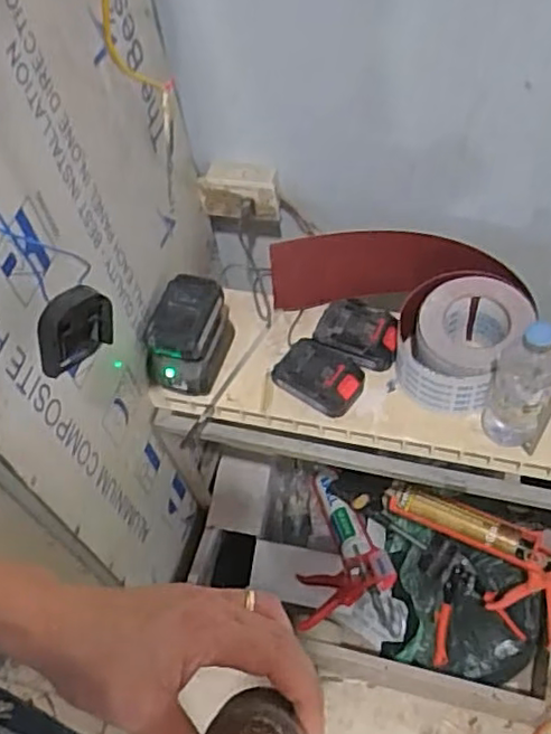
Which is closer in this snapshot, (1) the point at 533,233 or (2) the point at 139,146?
(2) the point at 139,146

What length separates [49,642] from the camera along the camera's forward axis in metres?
0.357

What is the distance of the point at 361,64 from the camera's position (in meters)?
0.921

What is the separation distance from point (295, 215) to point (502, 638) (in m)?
0.772

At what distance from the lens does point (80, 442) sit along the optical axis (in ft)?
2.726

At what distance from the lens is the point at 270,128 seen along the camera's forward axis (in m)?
1.010

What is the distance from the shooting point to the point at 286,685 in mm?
360

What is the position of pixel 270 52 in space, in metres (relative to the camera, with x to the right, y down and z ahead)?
(-0.006, -0.398, 0.934)

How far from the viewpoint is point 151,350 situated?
954mm

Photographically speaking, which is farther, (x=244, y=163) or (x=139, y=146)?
(x=244, y=163)

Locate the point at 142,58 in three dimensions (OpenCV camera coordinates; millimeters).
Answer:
(-156, -361, 866)

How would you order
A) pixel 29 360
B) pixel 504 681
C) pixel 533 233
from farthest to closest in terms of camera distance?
pixel 504 681, pixel 533 233, pixel 29 360

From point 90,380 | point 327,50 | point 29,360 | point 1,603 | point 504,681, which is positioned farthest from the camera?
point 504,681

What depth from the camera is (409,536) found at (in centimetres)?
124.8

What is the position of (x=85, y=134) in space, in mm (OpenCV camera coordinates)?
(-201, -245, 777)

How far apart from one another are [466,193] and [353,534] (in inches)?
22.52

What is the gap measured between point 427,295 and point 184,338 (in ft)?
1.045

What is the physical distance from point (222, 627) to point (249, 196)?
781 mm

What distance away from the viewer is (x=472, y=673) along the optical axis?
115.3 cm

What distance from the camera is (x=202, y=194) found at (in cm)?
106.9

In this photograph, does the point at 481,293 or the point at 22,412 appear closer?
the point at 22,412

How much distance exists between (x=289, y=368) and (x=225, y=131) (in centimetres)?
34.9

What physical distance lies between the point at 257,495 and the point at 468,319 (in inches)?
20.38
